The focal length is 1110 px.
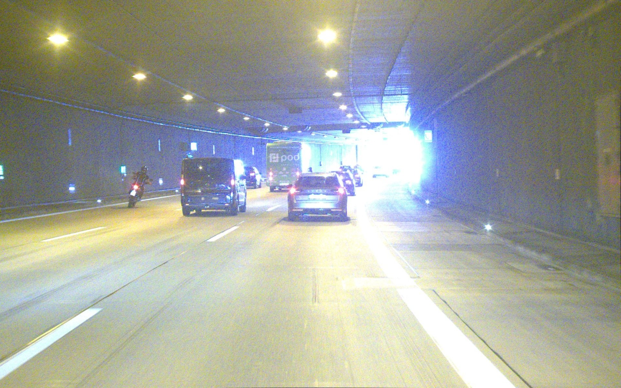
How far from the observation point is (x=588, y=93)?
20668 millimetres

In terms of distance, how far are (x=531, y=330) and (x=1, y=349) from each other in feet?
16.4

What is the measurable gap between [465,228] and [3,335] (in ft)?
65.8

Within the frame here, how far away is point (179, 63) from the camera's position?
119 feet

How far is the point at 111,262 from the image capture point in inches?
720

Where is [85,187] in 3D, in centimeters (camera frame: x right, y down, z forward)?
(-970, -11, 4822)

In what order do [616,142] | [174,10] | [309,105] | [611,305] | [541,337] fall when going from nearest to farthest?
[541,337], [611,305], [616,142], [174,10], [309,105]

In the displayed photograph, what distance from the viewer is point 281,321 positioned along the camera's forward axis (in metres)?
11.1

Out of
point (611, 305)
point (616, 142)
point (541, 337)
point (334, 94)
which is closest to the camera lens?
point (541, 337)

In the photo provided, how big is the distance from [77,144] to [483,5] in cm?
2614

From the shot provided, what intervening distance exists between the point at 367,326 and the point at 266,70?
2990 cm

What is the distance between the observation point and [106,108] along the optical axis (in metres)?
52.8

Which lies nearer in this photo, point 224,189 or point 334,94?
point 224,189

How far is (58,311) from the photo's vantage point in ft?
39.0

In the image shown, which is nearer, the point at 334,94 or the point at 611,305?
the point at 611,305

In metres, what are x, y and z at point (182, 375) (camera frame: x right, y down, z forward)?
(-0.94, 1.37, 8.27)

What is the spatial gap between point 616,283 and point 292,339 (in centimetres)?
643

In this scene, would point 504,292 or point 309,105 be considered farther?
point 309,105

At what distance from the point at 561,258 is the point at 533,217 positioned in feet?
28.0

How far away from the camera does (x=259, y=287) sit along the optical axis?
14409mm

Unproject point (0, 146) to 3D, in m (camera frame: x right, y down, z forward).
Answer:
(-10.29, -1.45, 37.05)

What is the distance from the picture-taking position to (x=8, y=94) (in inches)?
1504

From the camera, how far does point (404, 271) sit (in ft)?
55.7
